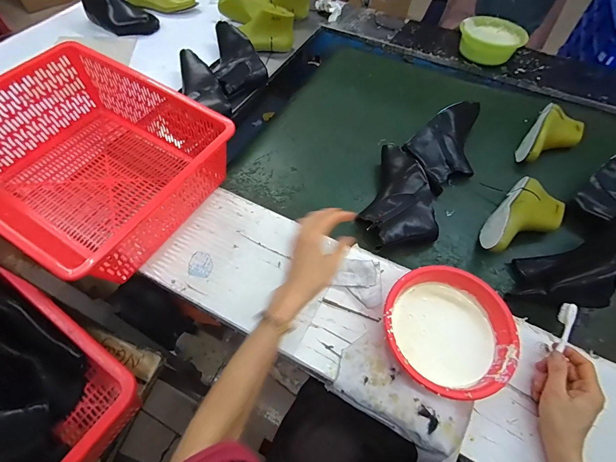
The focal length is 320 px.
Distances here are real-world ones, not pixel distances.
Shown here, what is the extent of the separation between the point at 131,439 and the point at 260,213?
0.95 metres

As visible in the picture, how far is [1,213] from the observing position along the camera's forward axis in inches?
24.66

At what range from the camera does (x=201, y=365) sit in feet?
4.00

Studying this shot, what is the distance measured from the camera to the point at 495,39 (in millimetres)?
1020

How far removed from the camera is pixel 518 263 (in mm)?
632

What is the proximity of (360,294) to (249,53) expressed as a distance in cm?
73.3

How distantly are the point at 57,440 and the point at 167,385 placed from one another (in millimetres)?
687

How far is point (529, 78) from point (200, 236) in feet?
3.41

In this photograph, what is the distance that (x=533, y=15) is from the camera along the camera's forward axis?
3.283 feet

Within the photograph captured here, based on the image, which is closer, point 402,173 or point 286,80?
point 402,173

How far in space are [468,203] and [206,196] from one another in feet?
1.89

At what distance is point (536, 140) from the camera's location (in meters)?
0.76

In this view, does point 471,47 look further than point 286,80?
No

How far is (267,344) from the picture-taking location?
0.41m

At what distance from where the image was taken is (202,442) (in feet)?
1.13

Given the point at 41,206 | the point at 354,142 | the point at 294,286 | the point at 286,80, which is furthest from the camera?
the point at 286,80

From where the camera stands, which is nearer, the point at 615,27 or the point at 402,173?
the point at 402,173

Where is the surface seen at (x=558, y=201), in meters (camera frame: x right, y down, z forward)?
(0.545, -0.063, 0.692)

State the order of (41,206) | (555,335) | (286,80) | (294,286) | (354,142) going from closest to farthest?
(294,286), (555,335), (41,206), (354,142), (286,80)

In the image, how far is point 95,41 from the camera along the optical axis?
97.6 centimetres

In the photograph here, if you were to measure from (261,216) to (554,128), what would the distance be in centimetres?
76.5

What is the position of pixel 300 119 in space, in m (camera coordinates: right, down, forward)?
(-0.021, -0.302, 0.864)

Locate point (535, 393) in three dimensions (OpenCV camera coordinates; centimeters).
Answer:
(34.4, 24.5, 48.3)
